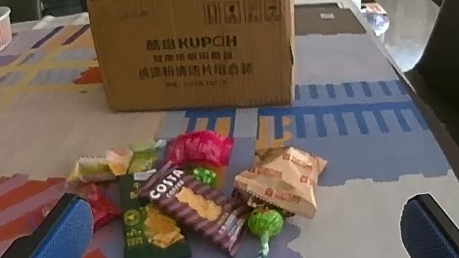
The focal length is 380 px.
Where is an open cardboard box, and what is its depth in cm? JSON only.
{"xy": [196, 43], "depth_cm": 40.7}
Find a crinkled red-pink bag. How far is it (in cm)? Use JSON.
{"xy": [199, 148], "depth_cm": 34.2}
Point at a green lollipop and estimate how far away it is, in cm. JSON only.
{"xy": [265, 224], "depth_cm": 26.7}
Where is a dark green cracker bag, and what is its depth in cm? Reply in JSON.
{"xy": [151, 229], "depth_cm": 26.9}
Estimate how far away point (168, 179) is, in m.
0.296
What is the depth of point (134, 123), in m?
0.435
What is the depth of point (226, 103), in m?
0.445
